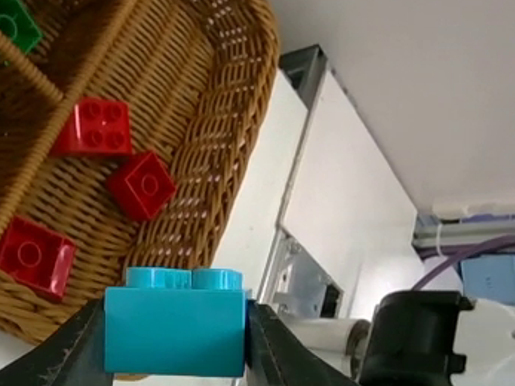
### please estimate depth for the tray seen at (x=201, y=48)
445 millimeters

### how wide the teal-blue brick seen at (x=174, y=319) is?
31 millimeters

